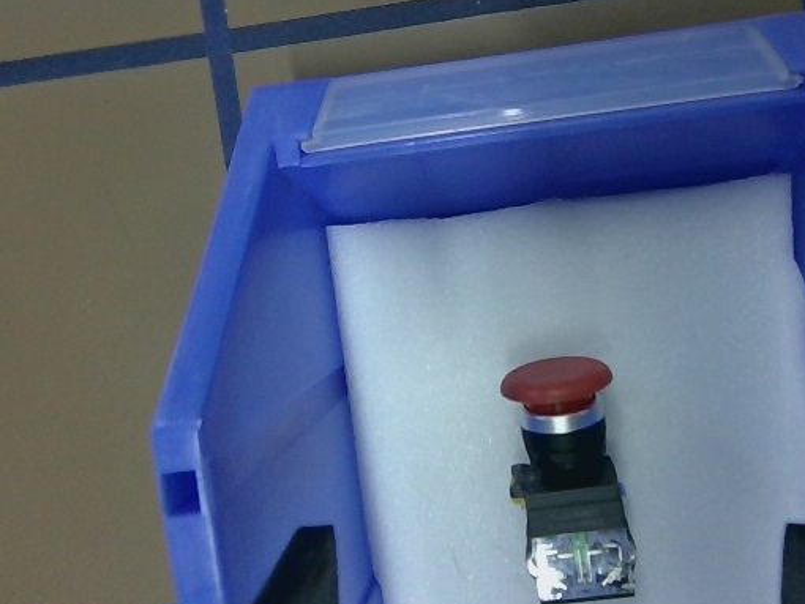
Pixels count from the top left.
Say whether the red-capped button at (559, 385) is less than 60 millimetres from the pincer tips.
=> No.
